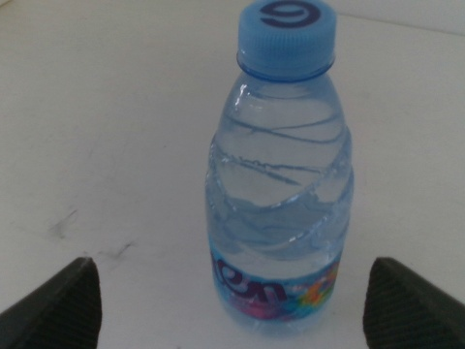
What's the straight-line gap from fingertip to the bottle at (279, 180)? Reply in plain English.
The separation between the fingertips and the bottle at (279, 180) measures 5.8 cm.
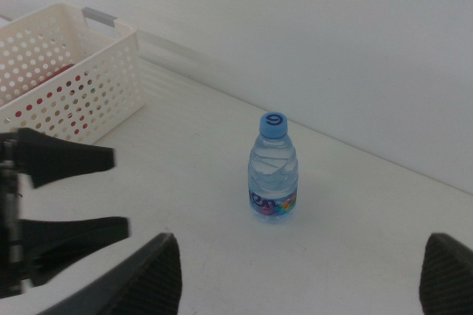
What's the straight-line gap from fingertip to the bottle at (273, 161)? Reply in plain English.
The separation between the fingertips and the bottle at (273, 161) measures 34.8 cm.
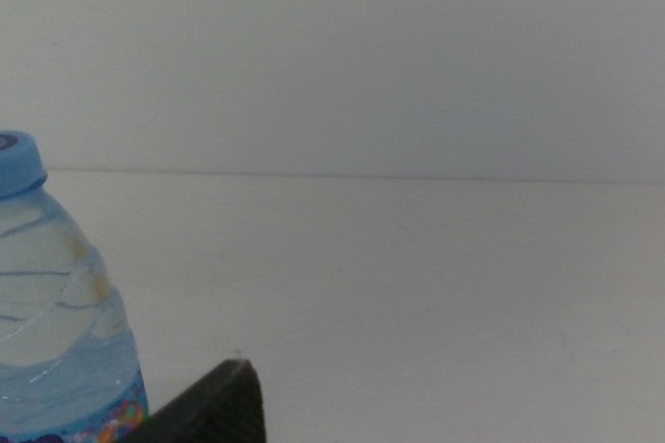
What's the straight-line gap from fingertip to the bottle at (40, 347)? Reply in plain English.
The separation between the fingertips and the bottle at (40, 347) measures 21.6 cm.
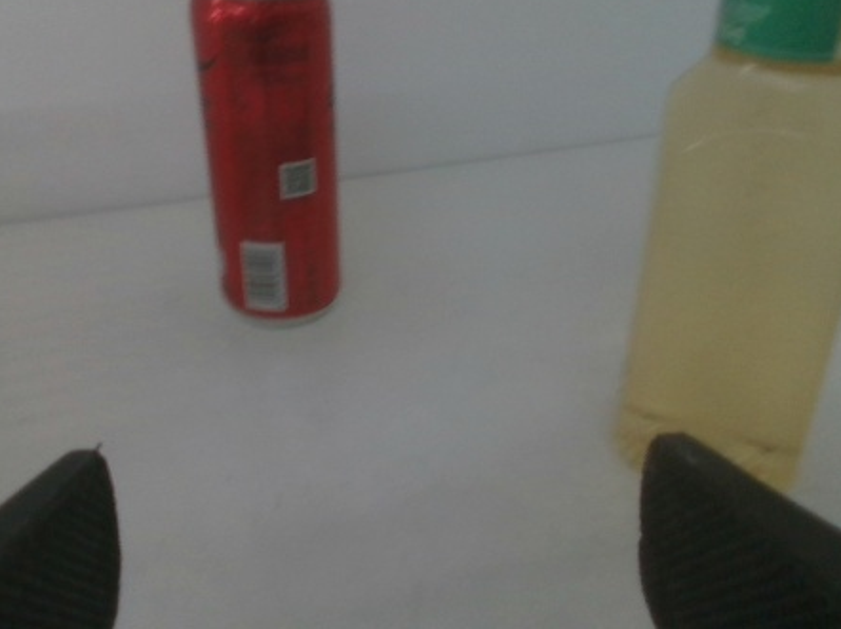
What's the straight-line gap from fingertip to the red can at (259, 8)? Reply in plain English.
The separation between the fingertips and the red can at (259, 8) measures 22.6 cm.
